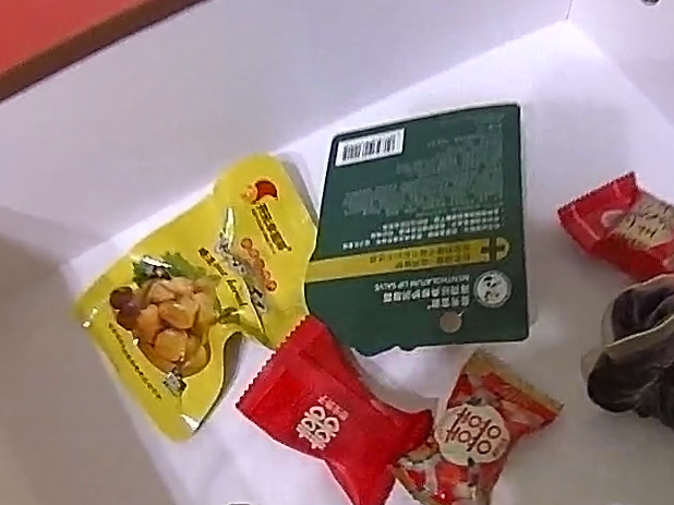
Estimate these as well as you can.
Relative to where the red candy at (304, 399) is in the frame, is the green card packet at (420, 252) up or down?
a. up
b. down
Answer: a
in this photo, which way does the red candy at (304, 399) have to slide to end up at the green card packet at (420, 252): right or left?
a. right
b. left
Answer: a
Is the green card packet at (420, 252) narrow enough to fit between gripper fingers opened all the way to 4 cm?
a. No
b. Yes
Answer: a
